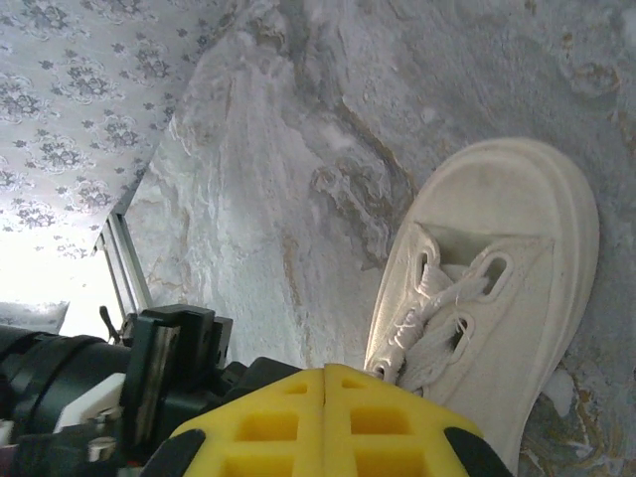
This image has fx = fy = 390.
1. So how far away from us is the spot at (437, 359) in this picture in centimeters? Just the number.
16.5
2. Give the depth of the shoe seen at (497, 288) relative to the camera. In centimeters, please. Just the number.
16.6
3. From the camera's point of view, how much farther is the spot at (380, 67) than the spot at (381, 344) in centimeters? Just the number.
10.9
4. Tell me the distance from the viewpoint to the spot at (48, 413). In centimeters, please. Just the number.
14.5
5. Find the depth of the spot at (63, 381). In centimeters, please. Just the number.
15.2
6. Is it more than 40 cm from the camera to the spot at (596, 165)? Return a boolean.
False
